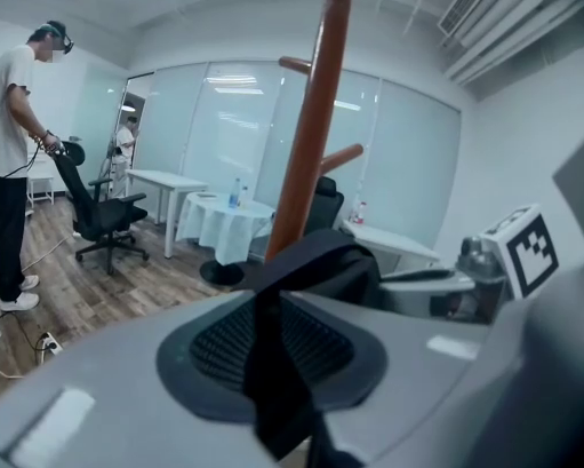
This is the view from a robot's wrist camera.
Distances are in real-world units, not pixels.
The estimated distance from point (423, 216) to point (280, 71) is 232 centimeters.
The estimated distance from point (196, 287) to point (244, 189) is 93 centimeters.
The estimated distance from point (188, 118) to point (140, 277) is 197 centimeters.
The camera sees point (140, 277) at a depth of 112 centimeters.
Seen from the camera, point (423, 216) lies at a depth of 176 centimeters.
